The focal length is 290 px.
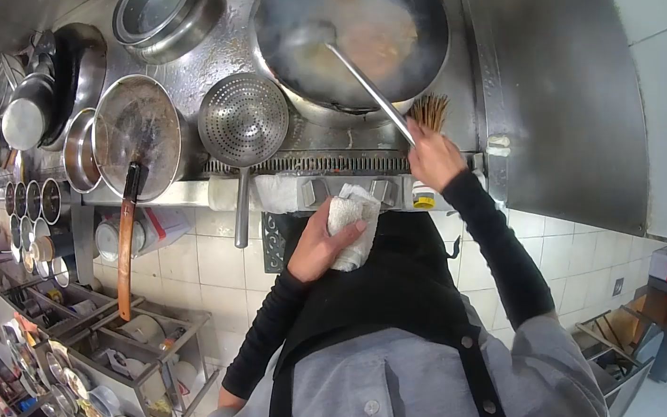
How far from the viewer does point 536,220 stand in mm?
1483

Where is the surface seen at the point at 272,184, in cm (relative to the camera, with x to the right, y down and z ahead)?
(-15.1, -6.0, 71.4)

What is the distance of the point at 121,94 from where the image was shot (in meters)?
0.511

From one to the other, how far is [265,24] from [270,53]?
0.074 metres

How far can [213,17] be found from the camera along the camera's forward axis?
0.705 m

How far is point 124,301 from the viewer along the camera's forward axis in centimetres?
59.3

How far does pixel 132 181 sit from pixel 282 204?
15.00 inches

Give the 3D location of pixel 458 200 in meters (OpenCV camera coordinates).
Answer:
(0.194, -0.011, 0.423)

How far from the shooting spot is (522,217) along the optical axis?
58.03 inches

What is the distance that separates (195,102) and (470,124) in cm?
81.7

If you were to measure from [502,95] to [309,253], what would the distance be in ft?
2.242

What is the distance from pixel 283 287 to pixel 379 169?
0.492m

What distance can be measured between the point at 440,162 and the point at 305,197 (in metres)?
0.372

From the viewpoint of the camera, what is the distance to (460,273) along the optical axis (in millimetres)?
1542

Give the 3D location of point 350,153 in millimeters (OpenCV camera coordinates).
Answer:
(45, -149, 777)

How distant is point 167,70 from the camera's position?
74.8cm

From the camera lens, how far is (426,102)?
0.658 m

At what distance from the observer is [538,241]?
1497 mm
